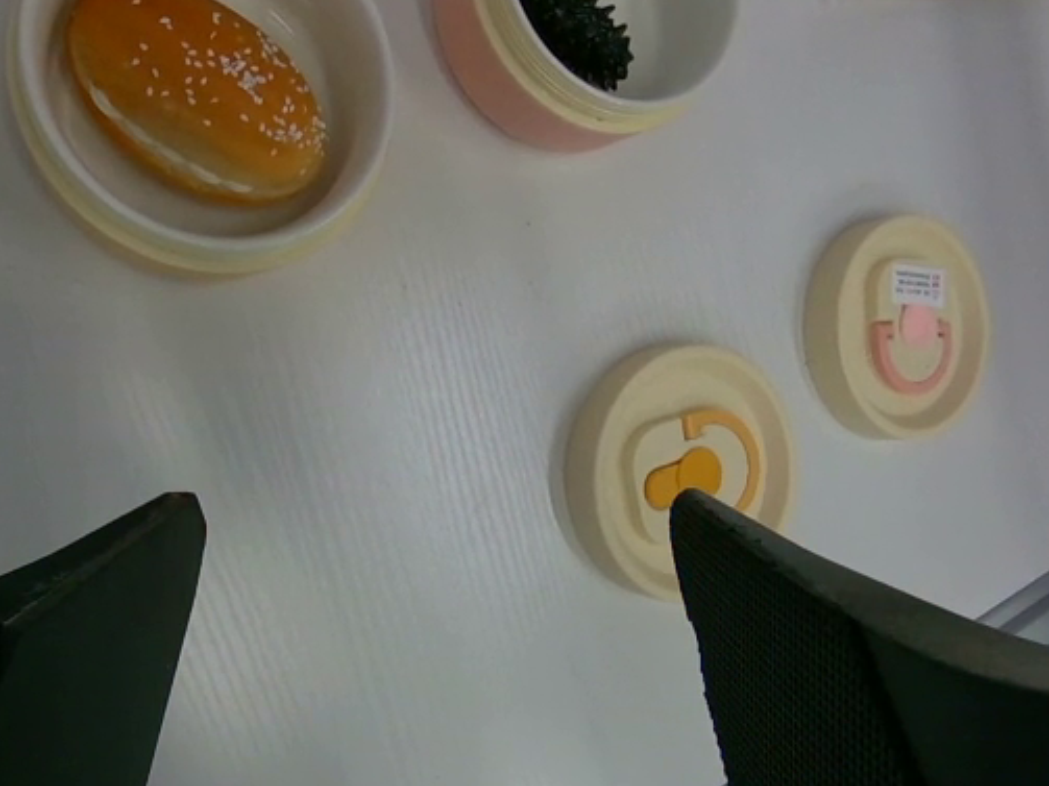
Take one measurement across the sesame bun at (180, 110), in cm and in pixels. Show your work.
True size ≈ 5.3 cm
Edge pixels: (143, 164), (244, 19)
Apparent size = sqrt((244 - 143)^2 + (164 - 19)^2) = 177 px
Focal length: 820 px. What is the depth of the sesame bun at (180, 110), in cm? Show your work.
Depth = focal length * true size / apparent size = 820 * 5.3 / 177 = 24.6 cm
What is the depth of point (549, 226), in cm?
34.5
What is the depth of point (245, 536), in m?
0.295
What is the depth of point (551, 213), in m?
0.345
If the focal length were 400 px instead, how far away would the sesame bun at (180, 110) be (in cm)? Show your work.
Depth = focal length * true size / apparent size = 400 * 5.3 / 177 = 12.0 cm
